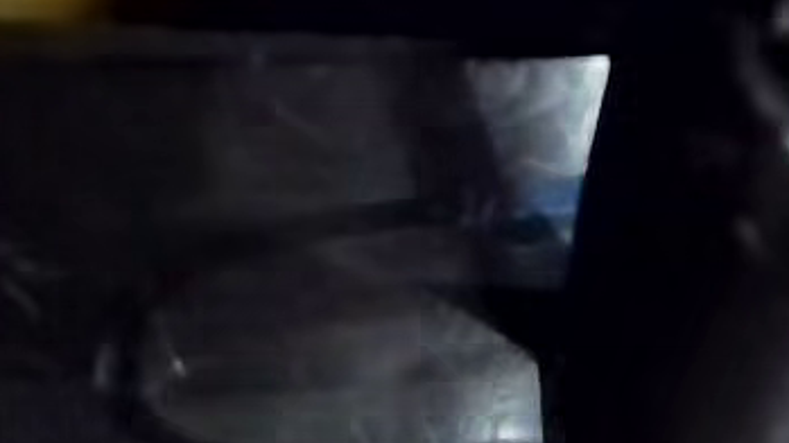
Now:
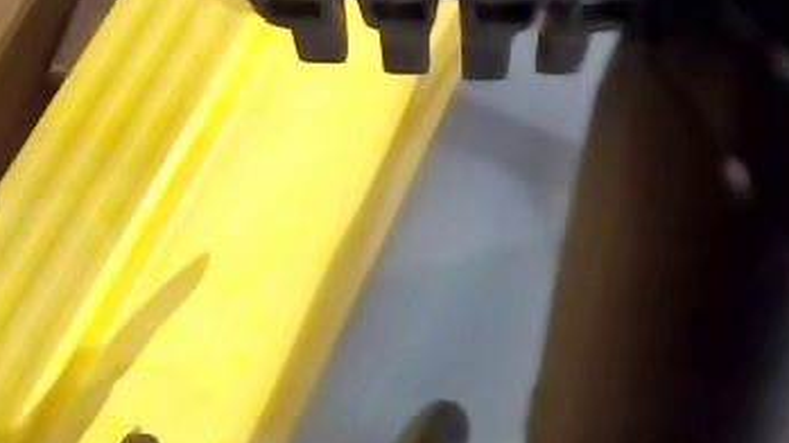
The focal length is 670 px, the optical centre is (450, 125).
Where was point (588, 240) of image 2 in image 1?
on the gripper
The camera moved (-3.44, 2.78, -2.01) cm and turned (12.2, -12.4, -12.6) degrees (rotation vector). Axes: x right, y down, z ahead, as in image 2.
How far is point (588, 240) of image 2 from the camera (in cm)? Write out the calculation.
Match in image 1: it moves with the camera, so can't triangulate
Depth by eye ≈ 6.0 cm
